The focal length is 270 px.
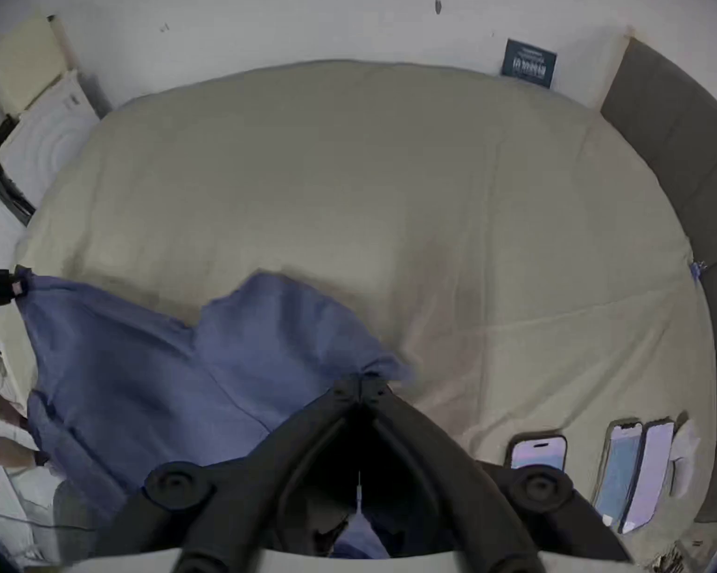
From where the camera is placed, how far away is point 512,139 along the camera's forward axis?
379 millimetres

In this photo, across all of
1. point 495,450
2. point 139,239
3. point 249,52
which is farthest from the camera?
point 249,52

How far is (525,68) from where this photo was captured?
517mm

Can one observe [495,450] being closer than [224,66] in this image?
Yes

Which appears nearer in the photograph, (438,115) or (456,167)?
(456,167)

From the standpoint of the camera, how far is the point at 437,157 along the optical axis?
361 mm

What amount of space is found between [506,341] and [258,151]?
0.46 meters

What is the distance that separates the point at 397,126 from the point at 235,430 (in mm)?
498

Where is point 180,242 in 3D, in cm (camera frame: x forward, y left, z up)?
(32.6, 25.9, 5.8)

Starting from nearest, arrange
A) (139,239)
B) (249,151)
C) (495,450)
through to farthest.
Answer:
(495,450), (139,239), (249,151)

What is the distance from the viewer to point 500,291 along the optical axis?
0.27 metres

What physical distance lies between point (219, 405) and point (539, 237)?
1.373 ft

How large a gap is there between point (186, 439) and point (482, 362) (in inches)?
12.45

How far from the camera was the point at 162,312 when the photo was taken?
28.4 cm

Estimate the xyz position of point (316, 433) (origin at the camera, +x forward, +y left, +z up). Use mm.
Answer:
(72, 13, -44)

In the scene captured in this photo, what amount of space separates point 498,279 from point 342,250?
0.18m

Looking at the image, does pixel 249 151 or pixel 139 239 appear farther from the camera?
pixel 249 151

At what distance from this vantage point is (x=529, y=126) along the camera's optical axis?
40.2 centimetres

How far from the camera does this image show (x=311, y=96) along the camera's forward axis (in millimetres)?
483

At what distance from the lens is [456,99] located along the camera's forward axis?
1.484 feet

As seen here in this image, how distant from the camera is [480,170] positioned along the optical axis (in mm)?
346

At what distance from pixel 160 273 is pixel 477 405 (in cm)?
42.0

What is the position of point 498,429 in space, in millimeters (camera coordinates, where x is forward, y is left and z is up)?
(214, -135, -144)
